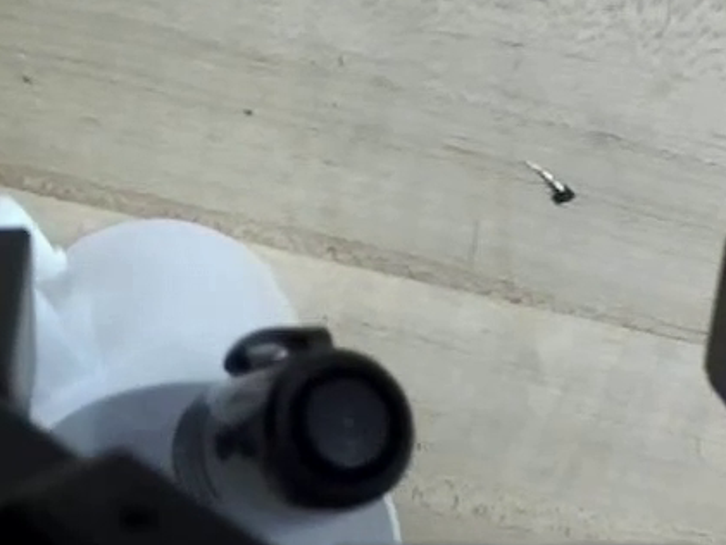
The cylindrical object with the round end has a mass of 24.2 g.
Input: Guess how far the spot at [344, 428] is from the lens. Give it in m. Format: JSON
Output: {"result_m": 0.152}
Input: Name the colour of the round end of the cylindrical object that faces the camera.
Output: The round end facing the camera is black.
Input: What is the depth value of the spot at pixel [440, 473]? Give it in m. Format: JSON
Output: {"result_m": 0.314}
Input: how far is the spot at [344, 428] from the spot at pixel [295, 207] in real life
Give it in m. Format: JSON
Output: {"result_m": 0.132}
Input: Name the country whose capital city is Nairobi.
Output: Kenya
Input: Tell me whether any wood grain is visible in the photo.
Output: Yes, it is.
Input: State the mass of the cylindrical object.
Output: The cylindrical object has a mass of 24.2 g.
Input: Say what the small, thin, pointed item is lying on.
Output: The small pointed item is lying on the pale wood-grain surface.
